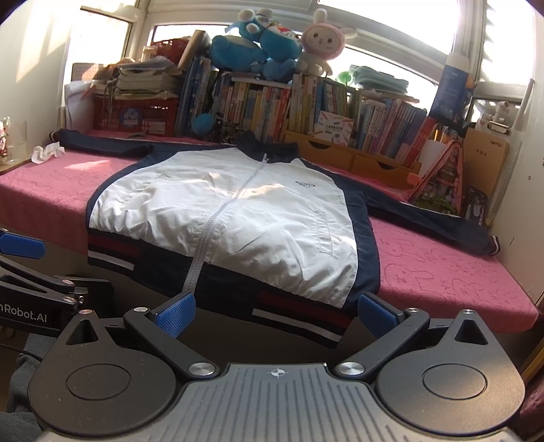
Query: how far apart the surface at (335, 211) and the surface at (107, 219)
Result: Roughly 361 millimeters in a straight line.
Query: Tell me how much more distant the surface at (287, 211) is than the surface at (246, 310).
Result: Around 124 millimeters, I think.
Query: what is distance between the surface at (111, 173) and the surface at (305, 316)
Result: Best guess: 432 millimeters.
